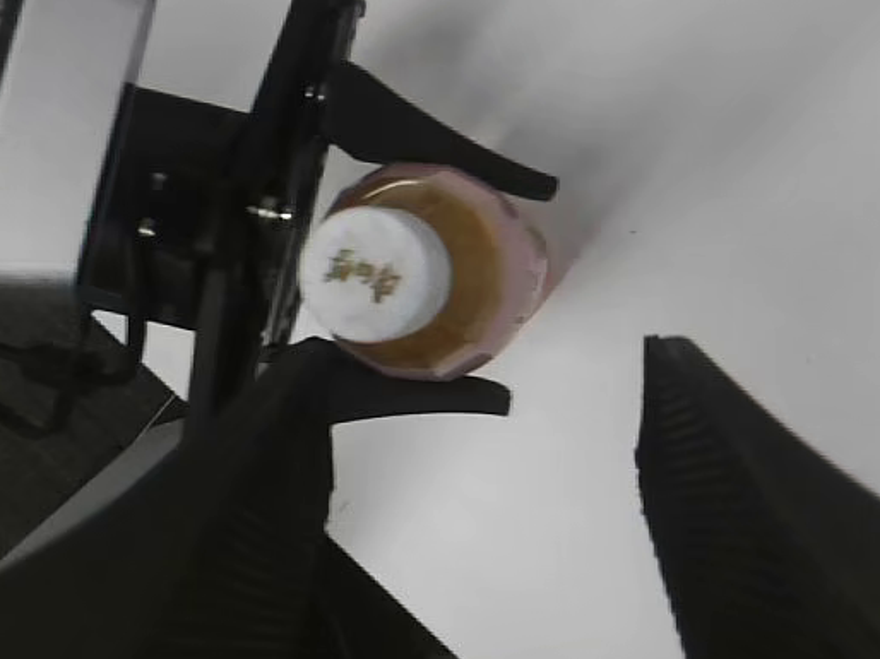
From the lens, the bottle is about 17.5 centimeters away.
To grasp the cap, the gripper must open about 3.2 centimeters.
The bottle at [425, 271] lies at a distance from the cap at [375, 271] of about 1.0 centimeters.
